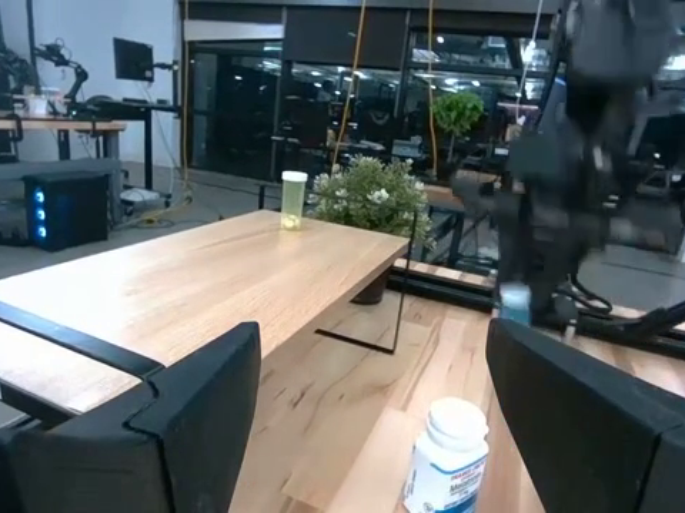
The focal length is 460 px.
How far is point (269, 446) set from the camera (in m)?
0.392

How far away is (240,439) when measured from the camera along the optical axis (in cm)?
8.9

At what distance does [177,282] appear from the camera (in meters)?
0.330

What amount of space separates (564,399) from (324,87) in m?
4.393

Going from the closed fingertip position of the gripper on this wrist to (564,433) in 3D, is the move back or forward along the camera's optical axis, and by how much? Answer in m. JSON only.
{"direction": "back", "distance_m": 0.032}

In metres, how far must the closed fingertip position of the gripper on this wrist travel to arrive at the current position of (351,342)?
0.488

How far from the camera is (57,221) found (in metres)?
2.785

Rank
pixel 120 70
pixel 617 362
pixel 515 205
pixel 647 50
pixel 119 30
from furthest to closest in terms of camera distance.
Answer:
pixel 119 30 → pixel 120 70 → pixel 617 362 → pixel 515 205 → pixel 647 50

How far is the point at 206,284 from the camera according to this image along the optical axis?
336 mm

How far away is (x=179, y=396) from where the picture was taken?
0.067 m

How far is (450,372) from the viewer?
1.784ft

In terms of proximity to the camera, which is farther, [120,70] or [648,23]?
[120,70]

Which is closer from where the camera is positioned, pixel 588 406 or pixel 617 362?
pixel 588 406

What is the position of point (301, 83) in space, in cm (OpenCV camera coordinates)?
(-37.5, -157.7, 420.8)

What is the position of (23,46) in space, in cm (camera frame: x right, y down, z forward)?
(-251.0, -165.4, 354.6)

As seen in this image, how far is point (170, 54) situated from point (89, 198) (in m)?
2.084

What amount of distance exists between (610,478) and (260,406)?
0.409m

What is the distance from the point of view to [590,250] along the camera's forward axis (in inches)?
14.50

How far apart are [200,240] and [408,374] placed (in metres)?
0.276

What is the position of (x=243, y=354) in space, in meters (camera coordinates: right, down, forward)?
(-0.019, 0.019, 0.089)

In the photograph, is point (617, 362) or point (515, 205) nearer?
point (515, 205)

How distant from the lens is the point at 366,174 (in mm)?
649

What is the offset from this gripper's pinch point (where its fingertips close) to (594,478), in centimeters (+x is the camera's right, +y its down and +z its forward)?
(3.1, 1.4, -3.9)

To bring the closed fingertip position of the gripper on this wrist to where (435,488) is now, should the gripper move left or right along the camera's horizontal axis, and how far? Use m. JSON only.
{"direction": "right", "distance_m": 0.057}

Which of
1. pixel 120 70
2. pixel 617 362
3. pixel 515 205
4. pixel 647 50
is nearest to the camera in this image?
pixel 647 50

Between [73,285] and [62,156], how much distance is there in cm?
359.9

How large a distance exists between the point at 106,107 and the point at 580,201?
11.890ft
